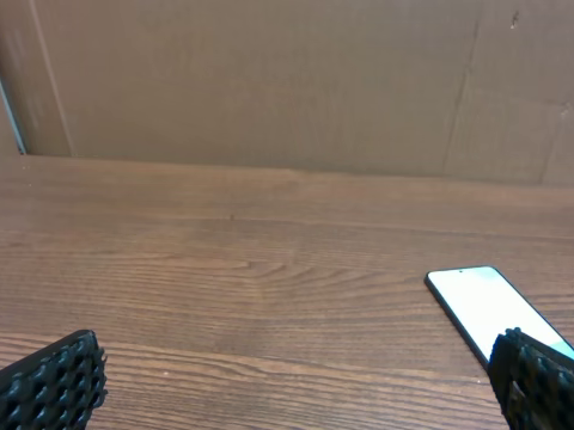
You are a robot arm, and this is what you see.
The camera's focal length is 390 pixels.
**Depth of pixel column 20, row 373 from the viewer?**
About 72 millimeters

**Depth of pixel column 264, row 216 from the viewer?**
About 491 millimeters

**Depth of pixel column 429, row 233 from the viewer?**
About 459 millimeters

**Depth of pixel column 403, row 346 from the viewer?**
About 309 millimeters

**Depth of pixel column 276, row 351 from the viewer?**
About 305 millimeters

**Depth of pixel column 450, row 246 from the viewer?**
About 434 millimeters

